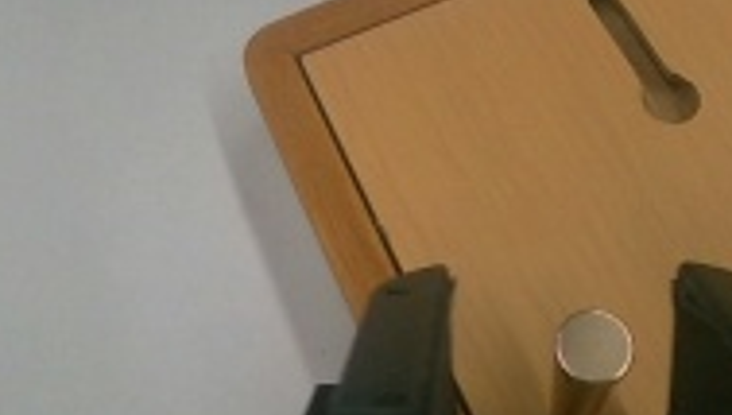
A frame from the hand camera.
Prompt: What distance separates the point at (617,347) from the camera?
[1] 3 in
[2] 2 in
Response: 1

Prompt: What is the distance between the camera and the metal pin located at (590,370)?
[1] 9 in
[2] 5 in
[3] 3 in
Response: 3

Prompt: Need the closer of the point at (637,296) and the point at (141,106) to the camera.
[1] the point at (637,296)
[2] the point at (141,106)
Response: 1

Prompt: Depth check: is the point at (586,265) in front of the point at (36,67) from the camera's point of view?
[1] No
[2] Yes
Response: 2

